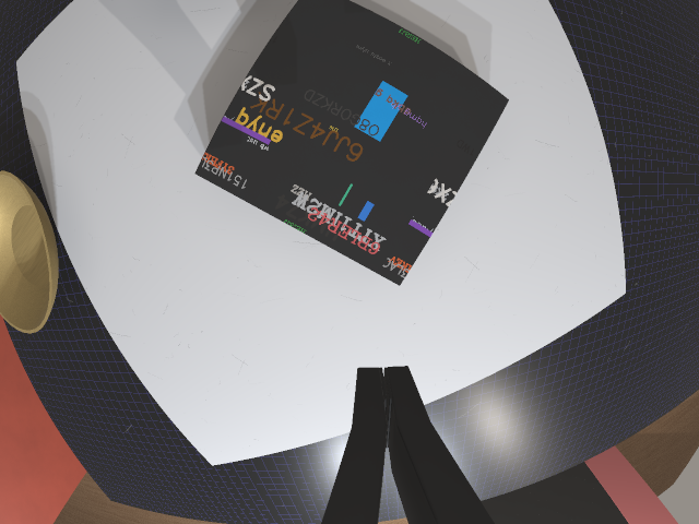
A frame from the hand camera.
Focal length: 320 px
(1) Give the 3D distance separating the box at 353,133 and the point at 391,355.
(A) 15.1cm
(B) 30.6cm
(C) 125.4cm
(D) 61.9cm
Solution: (A)
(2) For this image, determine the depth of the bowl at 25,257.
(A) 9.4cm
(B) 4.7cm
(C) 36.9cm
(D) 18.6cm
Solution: (D)
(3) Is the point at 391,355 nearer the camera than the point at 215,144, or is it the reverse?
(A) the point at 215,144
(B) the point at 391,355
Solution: (A)
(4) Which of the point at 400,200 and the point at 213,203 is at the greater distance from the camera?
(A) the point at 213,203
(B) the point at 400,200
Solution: (A)
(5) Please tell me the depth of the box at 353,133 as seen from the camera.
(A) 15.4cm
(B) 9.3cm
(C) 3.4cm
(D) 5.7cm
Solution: (A)
